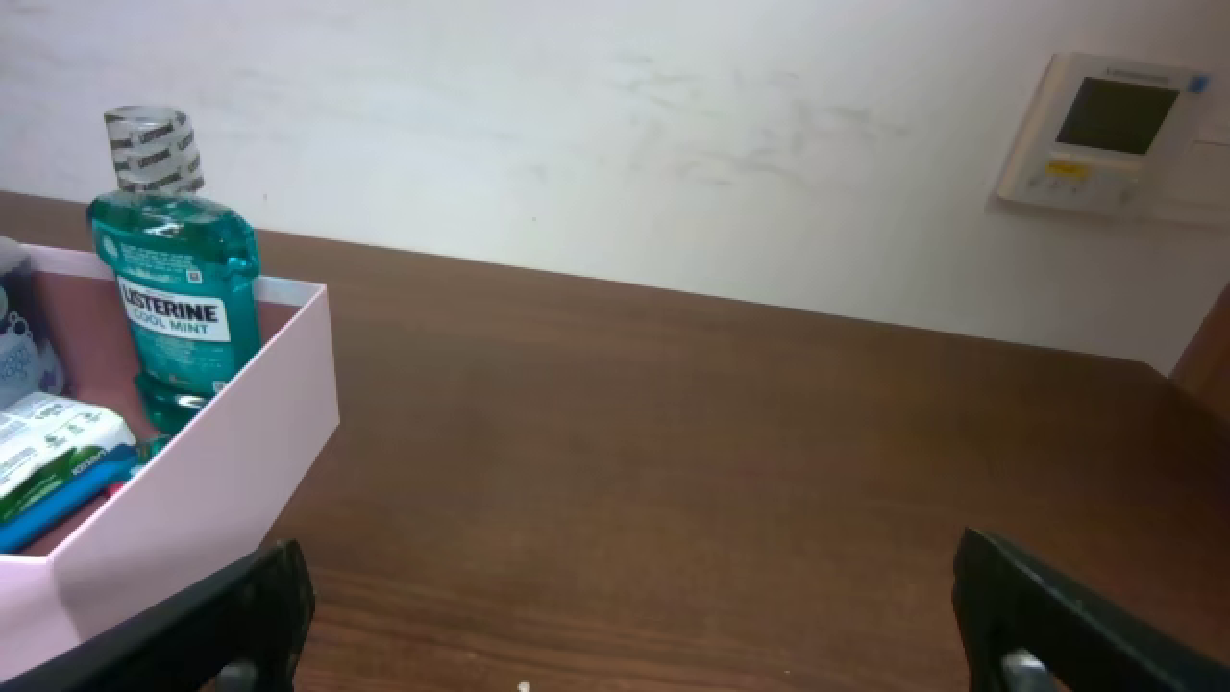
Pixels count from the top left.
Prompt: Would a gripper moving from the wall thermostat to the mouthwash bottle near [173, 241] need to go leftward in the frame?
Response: yes

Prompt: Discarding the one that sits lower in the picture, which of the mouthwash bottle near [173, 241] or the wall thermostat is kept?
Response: the wall thermostat

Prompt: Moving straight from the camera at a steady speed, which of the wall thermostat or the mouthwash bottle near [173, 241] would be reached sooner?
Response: the mouthwash bottle

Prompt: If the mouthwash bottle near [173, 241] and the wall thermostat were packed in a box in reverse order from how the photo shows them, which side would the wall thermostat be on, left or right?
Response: left

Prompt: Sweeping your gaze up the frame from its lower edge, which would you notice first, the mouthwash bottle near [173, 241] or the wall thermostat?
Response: the mouthwash bottle

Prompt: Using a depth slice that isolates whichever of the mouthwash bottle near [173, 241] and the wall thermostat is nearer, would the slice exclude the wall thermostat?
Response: yes

